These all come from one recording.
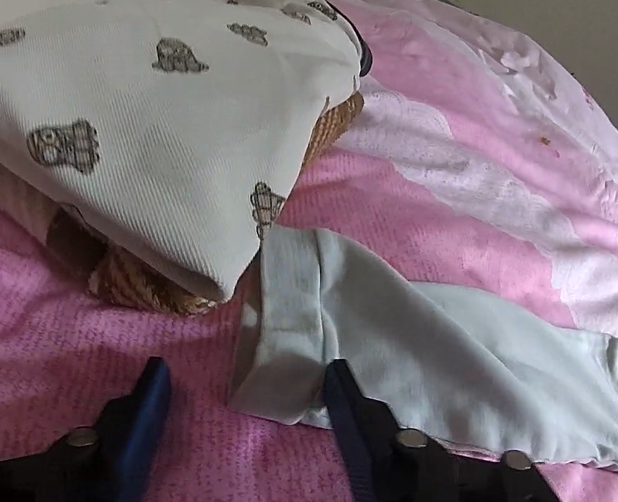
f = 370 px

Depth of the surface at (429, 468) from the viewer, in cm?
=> 6.6
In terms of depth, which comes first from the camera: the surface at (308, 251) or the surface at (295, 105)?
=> surface at (295, 105)
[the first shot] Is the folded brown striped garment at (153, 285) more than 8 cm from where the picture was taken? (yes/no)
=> yes
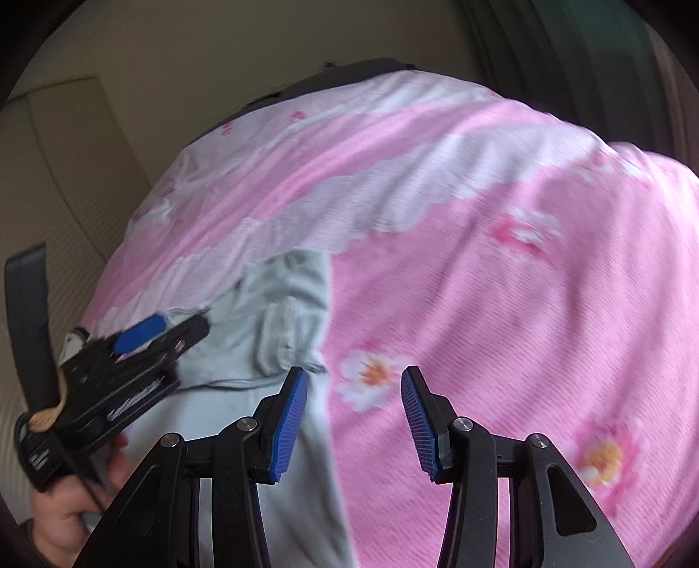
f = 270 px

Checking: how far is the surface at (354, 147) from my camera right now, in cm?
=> 39.9
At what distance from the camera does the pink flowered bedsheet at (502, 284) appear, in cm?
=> 18.9
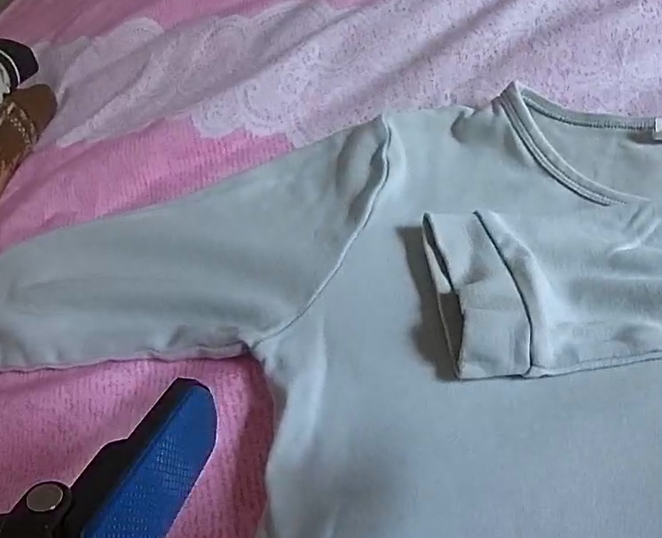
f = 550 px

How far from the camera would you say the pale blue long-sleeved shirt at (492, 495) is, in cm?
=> 15.7
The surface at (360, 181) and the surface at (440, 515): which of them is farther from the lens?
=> surface at (360, 181)
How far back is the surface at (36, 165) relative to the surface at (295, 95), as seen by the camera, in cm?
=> 6.4
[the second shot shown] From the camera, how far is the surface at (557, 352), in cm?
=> 13.9
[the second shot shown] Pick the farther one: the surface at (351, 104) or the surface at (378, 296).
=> surface at (351, 104)
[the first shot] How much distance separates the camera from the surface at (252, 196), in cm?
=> 10.0
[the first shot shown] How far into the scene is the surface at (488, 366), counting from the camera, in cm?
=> 13.6
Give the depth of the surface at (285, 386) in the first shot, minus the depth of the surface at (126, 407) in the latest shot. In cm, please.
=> -10.8
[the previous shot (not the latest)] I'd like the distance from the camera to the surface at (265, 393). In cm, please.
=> 21.4
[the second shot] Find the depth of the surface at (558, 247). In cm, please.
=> 18.0
